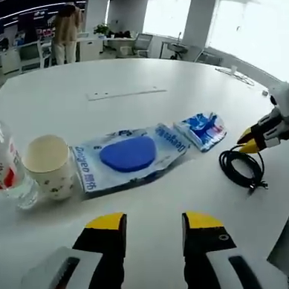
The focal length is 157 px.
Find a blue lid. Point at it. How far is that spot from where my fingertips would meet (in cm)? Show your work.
Where the fingertips would meet: pixel (152, 205), depth ≈ 12.4 cm
Blue lid: pixel (128, 154), depth ≈ 27.7 cm
Ahead = object depth − fingertip depth = 27.7 − 12.4 = 15.3 cm
Right of the fingertips ≈ -4.5 cm
Down from the fingertips ≈ -3.4 cm
Total distance = √(ahead² + right² + down²) = √(15.3² + (-4.5)² + (-3.4)²) = 16.3 cm
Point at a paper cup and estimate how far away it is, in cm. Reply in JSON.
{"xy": [50, 165], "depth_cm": 16.1}
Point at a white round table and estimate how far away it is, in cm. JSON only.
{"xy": [98, 79], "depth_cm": 57.5}
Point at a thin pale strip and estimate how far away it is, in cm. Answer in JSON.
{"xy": [127, 94], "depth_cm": 49.2}
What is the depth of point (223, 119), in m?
0.475
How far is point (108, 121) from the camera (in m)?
0.361
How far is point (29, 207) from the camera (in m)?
0.167
